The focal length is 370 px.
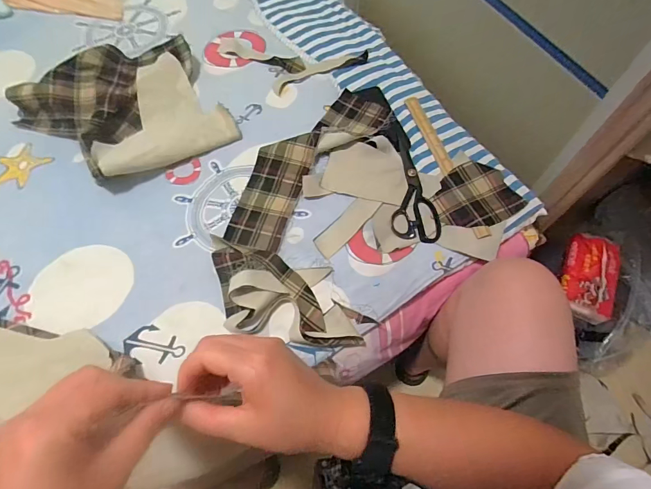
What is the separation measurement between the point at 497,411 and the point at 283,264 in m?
0.382

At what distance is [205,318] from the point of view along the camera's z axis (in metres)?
0.586

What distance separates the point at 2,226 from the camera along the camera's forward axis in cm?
66.7

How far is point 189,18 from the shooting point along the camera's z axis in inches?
35.34

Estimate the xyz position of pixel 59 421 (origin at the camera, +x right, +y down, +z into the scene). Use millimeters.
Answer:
(-140, 94, 206)

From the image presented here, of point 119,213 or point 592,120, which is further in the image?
point 119,213

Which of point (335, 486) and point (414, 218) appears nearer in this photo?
point (335, 486)

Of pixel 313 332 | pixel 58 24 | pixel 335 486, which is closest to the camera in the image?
pixel 335 486

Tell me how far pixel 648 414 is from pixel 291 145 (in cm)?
97.6

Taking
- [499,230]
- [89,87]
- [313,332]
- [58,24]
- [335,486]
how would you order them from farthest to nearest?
1. [58,24]
2. [89,87]
3. [499,230]
4. [313,332]
5. [335,486]

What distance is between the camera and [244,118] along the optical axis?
74.5cm

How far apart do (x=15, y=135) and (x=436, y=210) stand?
795 millimetres

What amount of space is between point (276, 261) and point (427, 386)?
1.571 feet

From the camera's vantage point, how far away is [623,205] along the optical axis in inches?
39.47

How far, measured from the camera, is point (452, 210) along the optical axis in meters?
0.637

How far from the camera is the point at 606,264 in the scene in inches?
29.86

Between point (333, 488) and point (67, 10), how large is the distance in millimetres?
1150

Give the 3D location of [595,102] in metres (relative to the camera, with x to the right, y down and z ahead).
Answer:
(0.432, -0.227, 0.564)

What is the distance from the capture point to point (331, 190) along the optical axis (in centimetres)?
66.4

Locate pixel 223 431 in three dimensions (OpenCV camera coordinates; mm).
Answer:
(-69, 129, 261)

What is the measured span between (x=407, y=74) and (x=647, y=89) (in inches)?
18.79

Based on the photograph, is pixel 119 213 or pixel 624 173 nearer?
pixel 119 213

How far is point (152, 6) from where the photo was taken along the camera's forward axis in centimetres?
92.8
